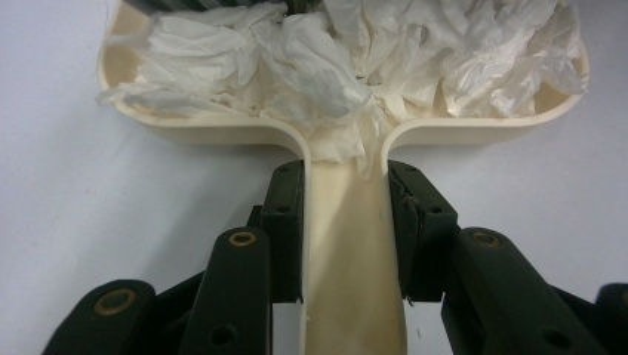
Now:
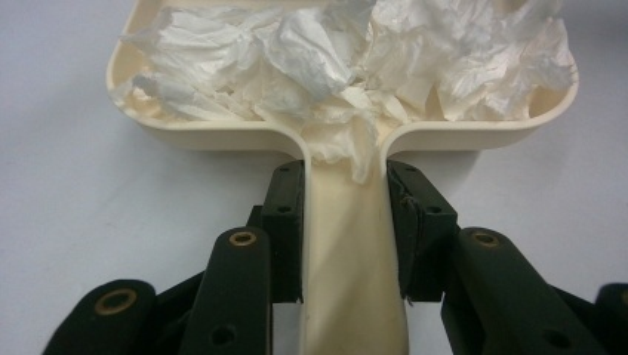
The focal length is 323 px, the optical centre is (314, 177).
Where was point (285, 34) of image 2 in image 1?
moved
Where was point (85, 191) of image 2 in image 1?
[47, 160]
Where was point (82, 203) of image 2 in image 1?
[48, 174]
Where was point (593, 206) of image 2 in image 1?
[578, 131]
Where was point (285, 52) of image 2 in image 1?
moved
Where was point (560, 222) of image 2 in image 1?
[545, 151]
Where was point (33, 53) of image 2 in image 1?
out of view
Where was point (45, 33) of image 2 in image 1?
out of view
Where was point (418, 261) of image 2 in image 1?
on the gripper
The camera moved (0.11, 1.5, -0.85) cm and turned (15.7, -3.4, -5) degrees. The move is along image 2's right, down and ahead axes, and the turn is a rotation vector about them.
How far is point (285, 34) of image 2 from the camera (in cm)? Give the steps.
Match in image 1: it moved, so can't triangulate
Estimated depth ≈ 8.5 cm
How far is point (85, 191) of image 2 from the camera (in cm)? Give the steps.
Match in image 1: (47, 160)
Lens distortion: small
Without the rotation = (47, 160) rotated by (-15.7, 3.4, 5) degrees = (73, 226)
Disparity in y = 226 - 191 = 35 px
Pixels from centre = 226 - 177 = 49 px
Depth = (focal length · move down - pixels from centre · move ahead) / disparity = (323 · 1.5 - 49 · (-0.85)) / 35 = (484.5 - (-41.65)) / 35 = 526.15 / 35 = 15.0 cm
